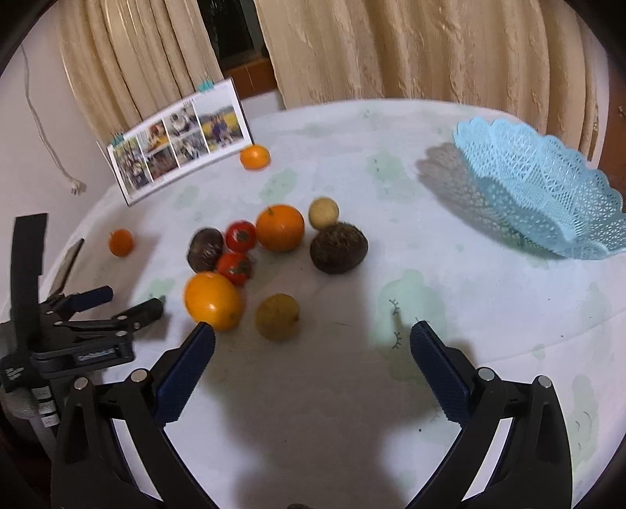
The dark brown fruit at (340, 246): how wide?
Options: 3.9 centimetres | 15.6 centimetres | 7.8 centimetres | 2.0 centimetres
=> 3.9 centimetres
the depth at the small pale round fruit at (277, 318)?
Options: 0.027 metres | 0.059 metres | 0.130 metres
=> 0.130 metres
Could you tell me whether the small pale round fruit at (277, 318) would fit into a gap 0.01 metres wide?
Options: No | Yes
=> No
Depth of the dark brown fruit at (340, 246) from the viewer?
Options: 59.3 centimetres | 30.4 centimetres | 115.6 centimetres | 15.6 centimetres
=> 15.6 centimetres
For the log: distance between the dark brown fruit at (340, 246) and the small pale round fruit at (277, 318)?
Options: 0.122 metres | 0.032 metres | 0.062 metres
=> 0.062 metres
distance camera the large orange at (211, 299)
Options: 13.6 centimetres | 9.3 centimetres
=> 13.6 centimetres
